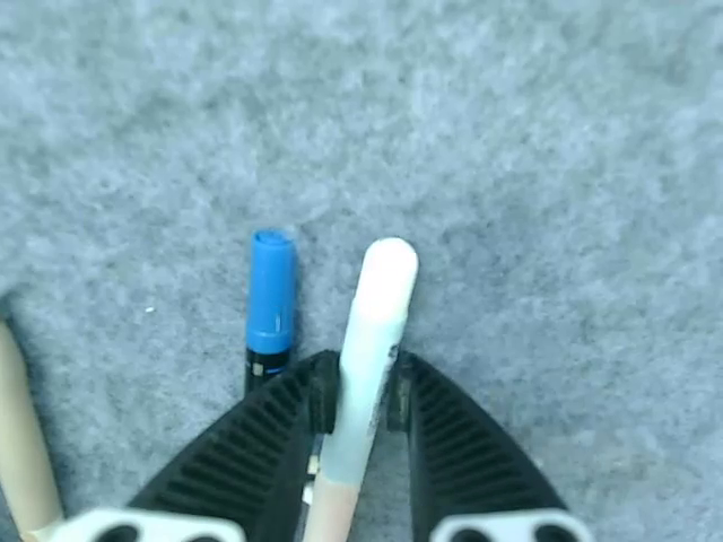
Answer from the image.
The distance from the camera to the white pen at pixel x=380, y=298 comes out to 4.1 inches.
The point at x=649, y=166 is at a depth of 4.0 inches.
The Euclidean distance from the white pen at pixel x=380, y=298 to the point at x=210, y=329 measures 1.7 inches.
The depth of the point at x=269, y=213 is 4.2 inches.
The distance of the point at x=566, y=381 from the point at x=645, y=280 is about 1.2 inches.
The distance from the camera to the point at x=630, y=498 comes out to 5.7 inches.
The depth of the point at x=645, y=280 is 4.5 inches.
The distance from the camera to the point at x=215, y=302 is 4.5 inches.
